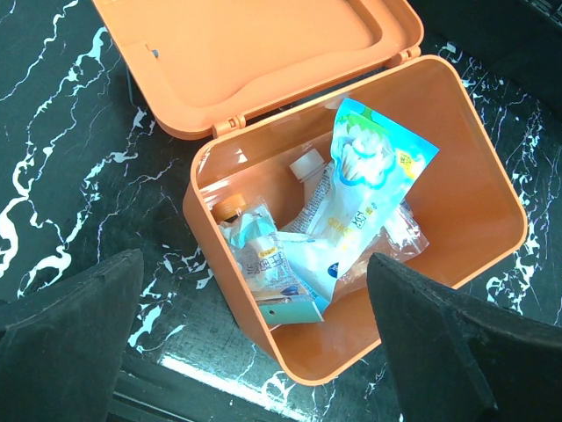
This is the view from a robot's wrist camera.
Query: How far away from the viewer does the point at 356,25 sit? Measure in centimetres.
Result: 31.2 cm
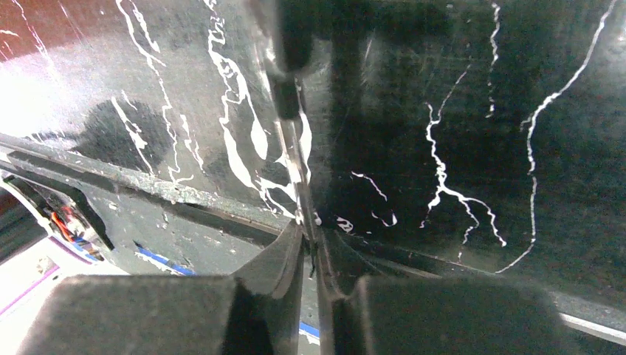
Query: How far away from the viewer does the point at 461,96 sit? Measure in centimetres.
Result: 7.0 cm
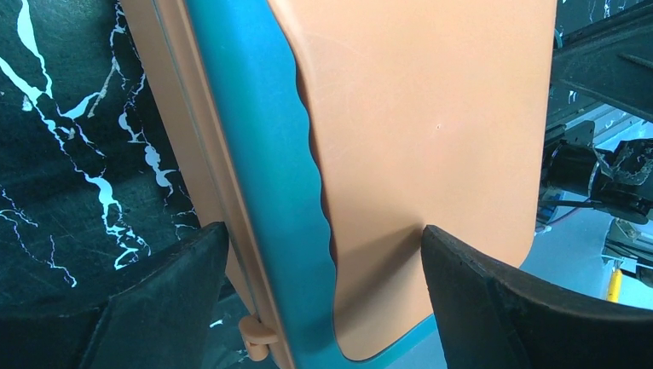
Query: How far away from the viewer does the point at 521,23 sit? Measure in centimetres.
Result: 14.5 cm
